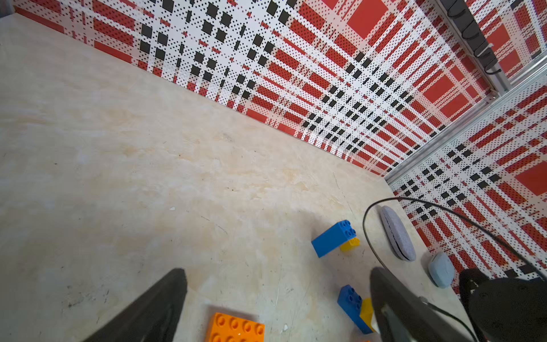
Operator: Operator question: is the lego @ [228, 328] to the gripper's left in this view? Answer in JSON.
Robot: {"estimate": true}
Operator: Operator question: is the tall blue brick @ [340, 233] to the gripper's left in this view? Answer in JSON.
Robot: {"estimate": false}
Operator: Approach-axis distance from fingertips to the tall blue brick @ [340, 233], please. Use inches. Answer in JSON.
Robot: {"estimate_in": 7.5}
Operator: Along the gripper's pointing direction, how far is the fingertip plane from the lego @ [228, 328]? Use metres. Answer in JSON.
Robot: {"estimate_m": 0.052}
